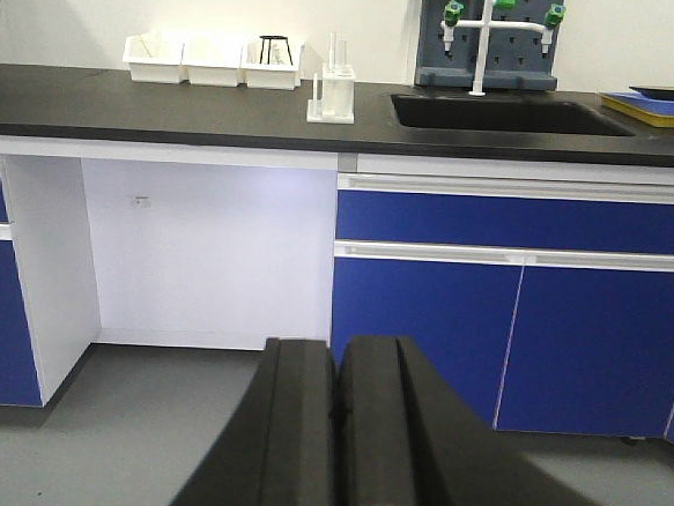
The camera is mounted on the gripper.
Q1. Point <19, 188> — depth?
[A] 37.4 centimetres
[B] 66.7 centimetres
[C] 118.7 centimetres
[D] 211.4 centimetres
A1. C

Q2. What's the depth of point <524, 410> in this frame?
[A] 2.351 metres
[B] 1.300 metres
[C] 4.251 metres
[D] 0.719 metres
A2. B

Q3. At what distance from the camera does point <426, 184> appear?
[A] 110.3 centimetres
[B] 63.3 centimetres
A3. A

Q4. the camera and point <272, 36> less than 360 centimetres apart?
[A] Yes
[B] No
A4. A

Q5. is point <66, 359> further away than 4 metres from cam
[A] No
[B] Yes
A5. A

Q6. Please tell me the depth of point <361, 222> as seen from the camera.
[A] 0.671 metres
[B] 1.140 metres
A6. B

